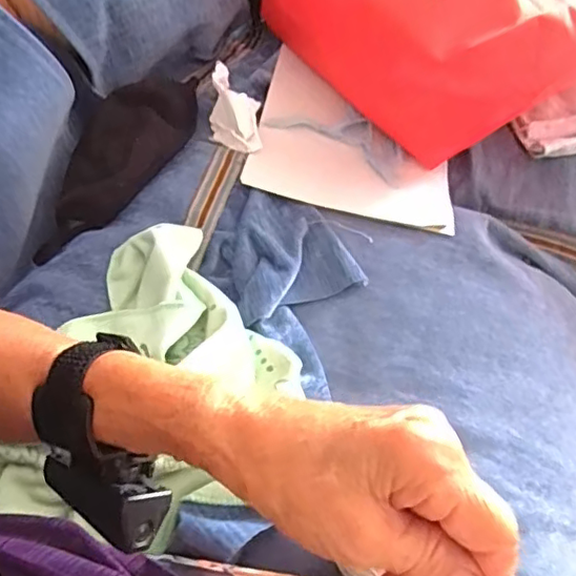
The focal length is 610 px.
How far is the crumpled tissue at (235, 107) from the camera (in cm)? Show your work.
Edges: (225, 65), (227, 148)
Real size ~ 7.9 cm
Apparent size = sqrt((227 - 225)**2 + (148 - 65)**2) = 83 px
Distance = focal length * real size / apparent size = 610 * 7.9 / 83 = 58.1 cm
